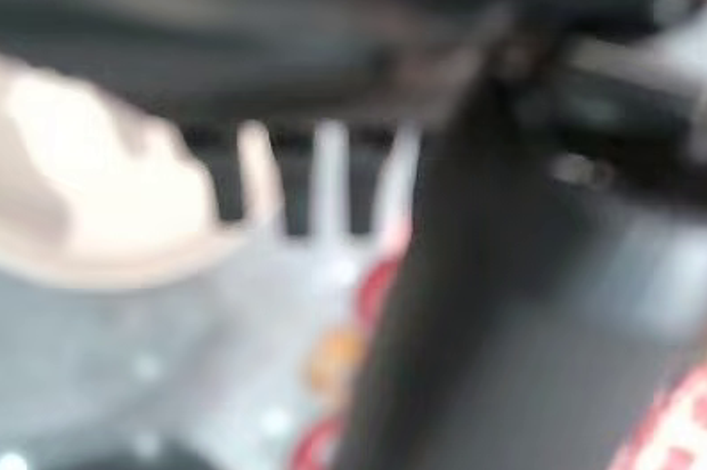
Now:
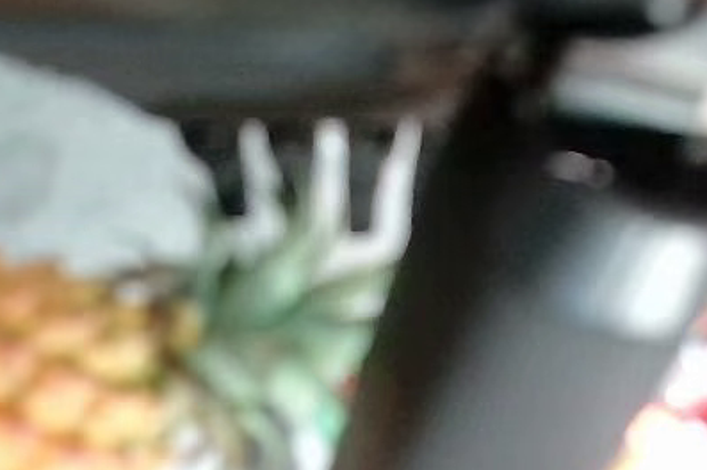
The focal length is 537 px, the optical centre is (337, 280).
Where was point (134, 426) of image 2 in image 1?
out of view
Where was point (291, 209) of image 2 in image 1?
moved
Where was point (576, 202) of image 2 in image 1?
on the gripper
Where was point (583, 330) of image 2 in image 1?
on the gripper
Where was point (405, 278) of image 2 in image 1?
on the gripper
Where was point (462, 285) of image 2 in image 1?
on the gripper
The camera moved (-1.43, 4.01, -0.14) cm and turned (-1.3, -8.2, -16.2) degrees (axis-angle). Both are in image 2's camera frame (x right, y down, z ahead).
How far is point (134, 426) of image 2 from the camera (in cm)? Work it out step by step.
Match in image 1: out of view, so can't triangulate
Depth: about 12.6 cm
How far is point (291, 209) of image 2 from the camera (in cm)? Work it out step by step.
Match in image 1: it moved, so can't triangulate
Depth: about 14.7 cm
